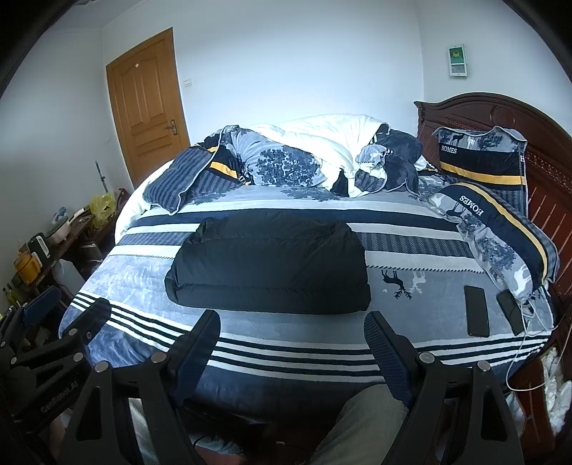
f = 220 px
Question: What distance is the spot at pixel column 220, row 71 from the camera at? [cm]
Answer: about 147.5 centimeters

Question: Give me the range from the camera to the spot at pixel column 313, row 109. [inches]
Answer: about 68.3 inches

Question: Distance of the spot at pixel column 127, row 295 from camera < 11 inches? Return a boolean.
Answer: false

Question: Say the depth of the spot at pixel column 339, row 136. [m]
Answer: about 1.015 meters

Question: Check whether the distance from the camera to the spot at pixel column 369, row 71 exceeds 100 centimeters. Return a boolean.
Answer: true

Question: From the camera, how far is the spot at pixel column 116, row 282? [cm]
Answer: about 62.9 centimeters

